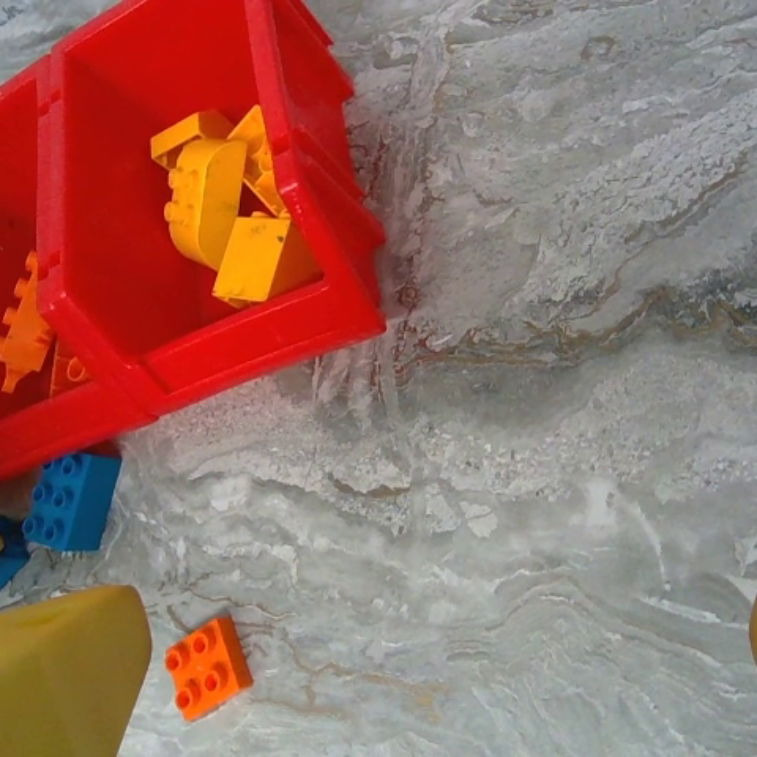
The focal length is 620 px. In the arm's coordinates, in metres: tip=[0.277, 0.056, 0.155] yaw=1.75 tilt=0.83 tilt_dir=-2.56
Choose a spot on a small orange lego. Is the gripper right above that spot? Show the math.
Small orange lego: at (205, 666)
Where the gripper would land: (609, 587)
Offset right in the picture: about -0.170 m
Offset up in the picture: about -0.031 m
Picture right, in the arm's axes = (cos(yaw), sin(yaw)) = (cos(1.75), sin(1.75)) = (-0.178, 0.984)
Picture up, in the arm's axes = (-sin(yaw), cos(yaw)) = (-0.984, -0.178)
Move = offset right * picture right + offset up * picture up = -0.170 * (-0.178, 0.984) + (-0.031) * (-0.984, -0.178) = (0.061, -0.162) m
Goal = tip + move = (0.277, 0.056) + (0.061, -0.162) = (0.338, -0.106) m
Distance to move = sqrt(0.061^2 + (-0.162)^2) = 0.173 m
Lined up (within 0.02 m)? 0.173 >= 0.02, so no
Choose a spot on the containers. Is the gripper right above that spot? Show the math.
Containers: at (253, 355)
Where the gripper would land: (609, 587)
Offset right in the picture: about -0.130 m
Offset up in the picture: about 0.094 m
Picture right, in the arm's axes = (cos(yaw), sin(yaw)) = (cos(1.75), sin(1.75)) = (-0.178, 0.984)
Picture up, in the arm's axes = (-sin(yaw), cos(yaw)) = (-0.984, -0.178)
Move = offset right * picture right + offset up * picture up = -0.130 * (-0.178, 0.984) + 0.094 * (-0.984, -0.178) = (-0.069, -0.145) m
Goal = tip + move = (0.277, 0.056) + (-0.069, -0.145) = (0.208, -0.089) m
Distance to move = sqrt((-0.069)^2 + (-0.145)^2) = 0.161 m
Lined up (within 0.02 m)? 0.161 >= 0.02, so no
